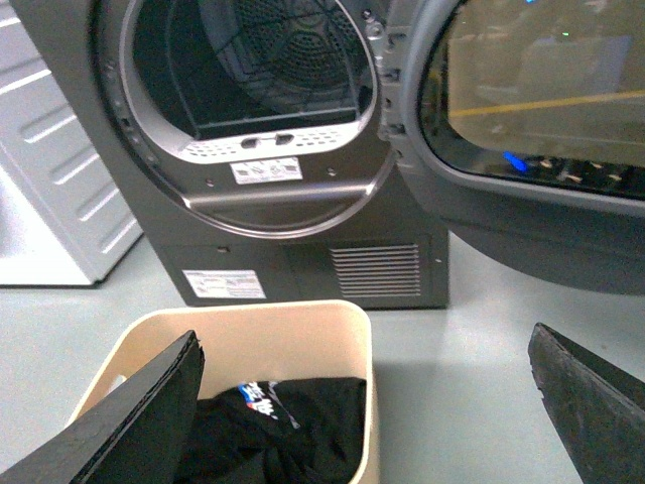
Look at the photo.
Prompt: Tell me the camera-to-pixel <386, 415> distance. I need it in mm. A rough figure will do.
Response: around 646mm

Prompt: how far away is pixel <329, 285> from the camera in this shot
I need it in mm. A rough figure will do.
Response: around 795mm

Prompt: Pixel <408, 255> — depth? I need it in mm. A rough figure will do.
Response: around 714mm

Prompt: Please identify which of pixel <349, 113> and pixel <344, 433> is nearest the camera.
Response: pixel <344, 433>

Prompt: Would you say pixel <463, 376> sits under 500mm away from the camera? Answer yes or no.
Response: no

